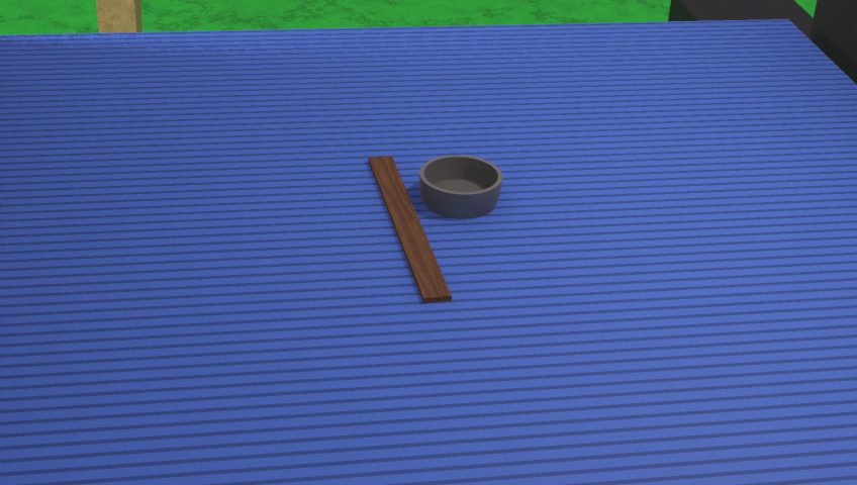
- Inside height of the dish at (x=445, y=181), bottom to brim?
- 0.022 meters
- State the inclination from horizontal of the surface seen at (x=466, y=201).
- 87°
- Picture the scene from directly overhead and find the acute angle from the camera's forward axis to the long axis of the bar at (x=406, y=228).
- 14°
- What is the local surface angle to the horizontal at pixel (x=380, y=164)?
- 0°
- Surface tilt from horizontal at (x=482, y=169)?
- 87°
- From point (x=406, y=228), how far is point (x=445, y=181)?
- 0.093 meters
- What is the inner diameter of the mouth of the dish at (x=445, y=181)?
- 0.065 meters
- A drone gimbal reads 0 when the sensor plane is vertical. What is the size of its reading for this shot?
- 31°
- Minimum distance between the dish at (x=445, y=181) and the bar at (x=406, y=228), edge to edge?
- 0.010 meters
